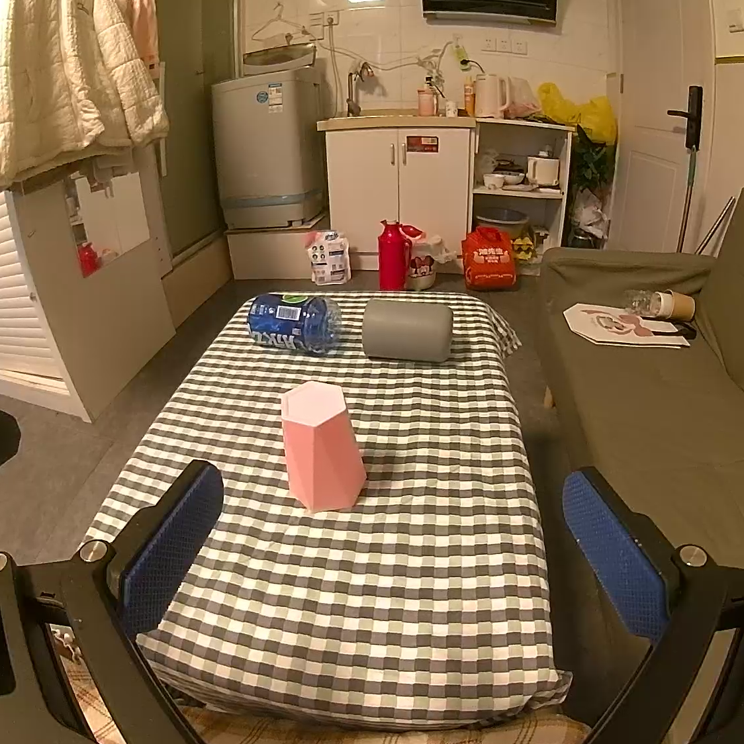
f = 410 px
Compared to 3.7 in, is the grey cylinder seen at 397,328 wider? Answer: no
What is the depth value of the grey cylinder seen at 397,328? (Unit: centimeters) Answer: I'd estimate 47.1 cm.
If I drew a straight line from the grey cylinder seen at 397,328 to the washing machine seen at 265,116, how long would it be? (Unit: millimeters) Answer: Best guess: 1681 mm.
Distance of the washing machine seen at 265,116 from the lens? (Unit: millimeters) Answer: The depth is 1619 mm.
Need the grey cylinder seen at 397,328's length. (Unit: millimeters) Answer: 104 mm or so.
